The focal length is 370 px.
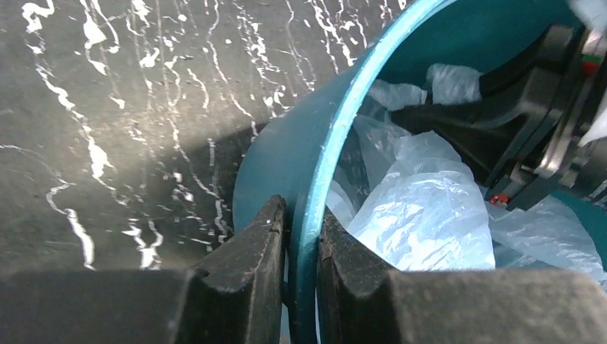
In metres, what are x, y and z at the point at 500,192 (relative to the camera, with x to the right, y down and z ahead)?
(0.114, 0.012, 0.212)

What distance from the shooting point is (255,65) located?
1.283 feet

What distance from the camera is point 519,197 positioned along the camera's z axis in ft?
0.661

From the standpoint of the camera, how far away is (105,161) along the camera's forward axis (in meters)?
0.318

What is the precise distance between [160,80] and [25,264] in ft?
0.614

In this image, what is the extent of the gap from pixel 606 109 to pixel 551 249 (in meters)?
0.122

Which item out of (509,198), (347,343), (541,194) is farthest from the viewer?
(509,198)

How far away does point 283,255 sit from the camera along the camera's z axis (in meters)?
0.115

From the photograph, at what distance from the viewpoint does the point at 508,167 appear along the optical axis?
7.73 inches

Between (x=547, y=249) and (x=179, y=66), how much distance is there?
0.333m

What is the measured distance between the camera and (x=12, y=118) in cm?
28.4

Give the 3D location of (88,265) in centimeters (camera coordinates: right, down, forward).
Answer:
(-18.2, 7.9, 31.0)

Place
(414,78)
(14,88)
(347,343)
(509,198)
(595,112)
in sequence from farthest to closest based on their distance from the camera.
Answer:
(14,88), (414,78), (509,198), (595,112), (347,343)

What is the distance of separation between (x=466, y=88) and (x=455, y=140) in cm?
3.2

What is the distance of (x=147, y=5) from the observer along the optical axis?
13.21 inches

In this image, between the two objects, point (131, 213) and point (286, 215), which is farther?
point (131, 213)

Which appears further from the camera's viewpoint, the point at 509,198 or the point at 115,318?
the point at 509,198

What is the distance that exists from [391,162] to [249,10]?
0.844 feet

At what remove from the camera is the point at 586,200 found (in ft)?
0.605

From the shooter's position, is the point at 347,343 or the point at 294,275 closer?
the point at 347,343

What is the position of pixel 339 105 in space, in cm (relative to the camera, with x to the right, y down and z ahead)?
(1.1, -2.1, 11.3)

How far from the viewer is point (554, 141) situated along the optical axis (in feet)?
0.498

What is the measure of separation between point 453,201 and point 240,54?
271mm
